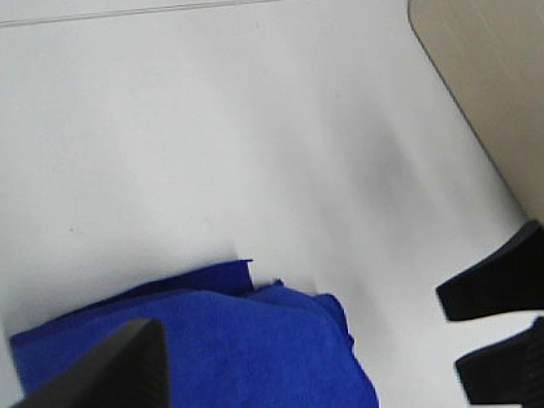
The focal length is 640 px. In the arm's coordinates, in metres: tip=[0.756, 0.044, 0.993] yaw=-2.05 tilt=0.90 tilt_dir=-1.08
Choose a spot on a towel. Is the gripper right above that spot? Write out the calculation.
Towel: at (268, 382)
Spot straight below the gripper: (23, 396)
Gap right in the picture ≈ 0.111 m
Gap up in the picture ≈ 0.008 m
Picture right, in the arm's axes = (cos(yaw), sin(yaw)) = (cos(-2.05), sin(-2.05)) = (-0.461, -0.887)
Picture up, in the arm's axes = (-sin(yaw), cos(yaw)) = (0.887, -0.461)
Move = gap right · picture right + gap up · picture up = 0.111 · (-0.461, -0.887) + 0.008 · (0.887, -0.461) = (-0.044, -0.102) m
Goal = tip + move = (0.756, 0.044) + (-0.044, -0.102) = (0.712, -0.058) m
Length of the move = √((-0.044)² + (-0.102)²) = 0.111 m
Lined up (within 0.02 m)? 0.111 ≥ 0.02, so no
